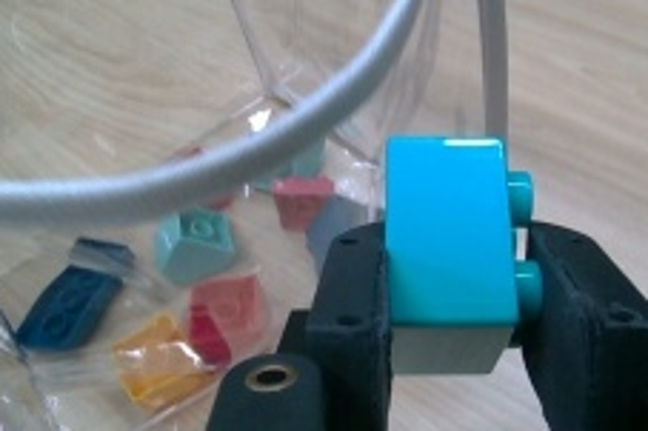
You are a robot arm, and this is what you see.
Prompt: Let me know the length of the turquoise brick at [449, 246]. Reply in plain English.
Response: Approximately 4.1 centimeters.

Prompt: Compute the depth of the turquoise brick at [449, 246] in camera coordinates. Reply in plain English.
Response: Approximately 9.7 centimeters.

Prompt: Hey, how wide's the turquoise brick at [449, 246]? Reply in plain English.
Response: Best guess: 2.0 centimeters.

